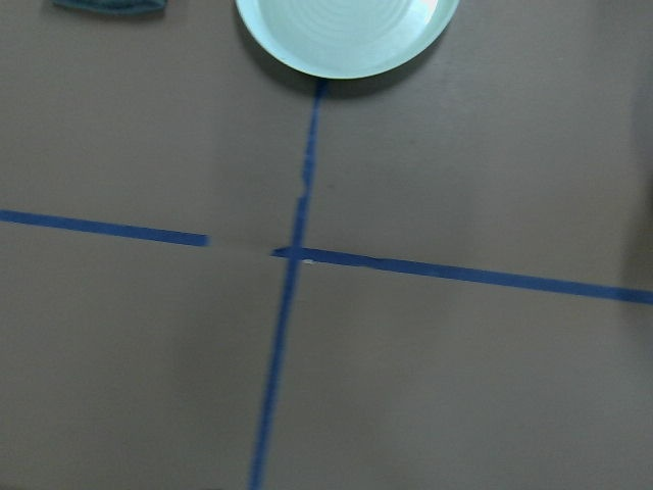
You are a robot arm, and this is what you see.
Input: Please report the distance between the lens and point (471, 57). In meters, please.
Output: 0.384
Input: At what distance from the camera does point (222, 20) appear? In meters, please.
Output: 0.402
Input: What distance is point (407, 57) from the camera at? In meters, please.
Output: 0.373
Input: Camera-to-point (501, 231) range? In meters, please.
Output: 0.372
